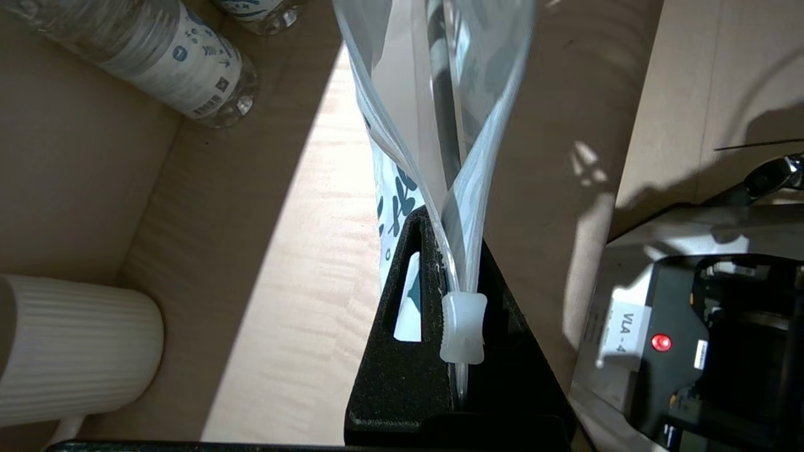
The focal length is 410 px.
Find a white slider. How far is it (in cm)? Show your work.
Pixel: (462, 327)
Endpoints: (461, 364), (465, 292)
Apparent size = √((465 − 461)² + (364 − 292)²) = 72 px
Real size ≈ 1.4 cm
Depth = focal length × real size / apparent size = 410 × 1.4 / 72 = 8.0 cm
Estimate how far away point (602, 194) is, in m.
0.23
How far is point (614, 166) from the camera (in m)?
0.23
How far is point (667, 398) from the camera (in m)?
0.61
